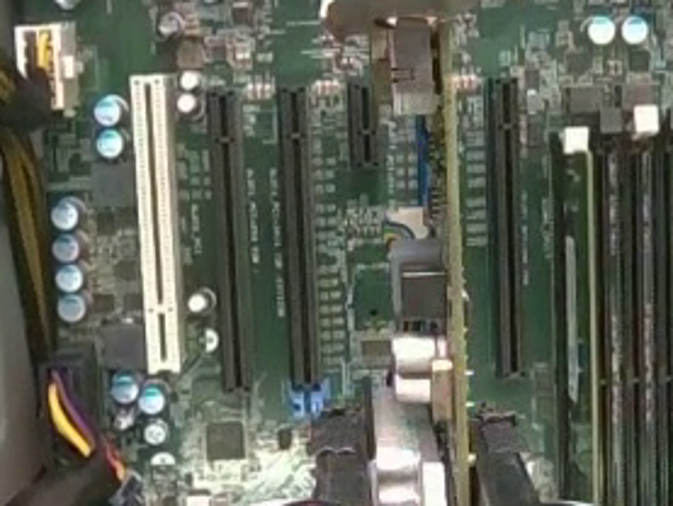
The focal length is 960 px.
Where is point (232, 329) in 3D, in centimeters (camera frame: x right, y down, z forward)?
(-3.1, 2.2, 29.0)

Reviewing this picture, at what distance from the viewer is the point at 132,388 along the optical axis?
0.949 feet

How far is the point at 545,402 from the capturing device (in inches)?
11.68

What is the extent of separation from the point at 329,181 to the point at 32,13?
0.100 metres

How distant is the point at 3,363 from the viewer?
0.889ft

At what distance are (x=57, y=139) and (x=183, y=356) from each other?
0.242 ft

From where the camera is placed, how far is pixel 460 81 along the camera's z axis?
0.916 ft

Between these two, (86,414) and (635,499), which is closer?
(86,414)

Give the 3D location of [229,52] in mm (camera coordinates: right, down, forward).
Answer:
(-31, -59, 278)

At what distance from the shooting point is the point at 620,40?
0.912ft

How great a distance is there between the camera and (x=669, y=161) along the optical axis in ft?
0.921

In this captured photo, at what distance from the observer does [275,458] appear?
0.300 meters

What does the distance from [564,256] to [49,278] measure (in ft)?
0.500

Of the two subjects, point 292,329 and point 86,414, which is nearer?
point 86,414

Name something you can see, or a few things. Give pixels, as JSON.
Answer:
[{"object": "gpu", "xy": [421, 268]}]

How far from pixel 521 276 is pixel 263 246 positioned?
0.078 m

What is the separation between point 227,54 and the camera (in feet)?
0.912
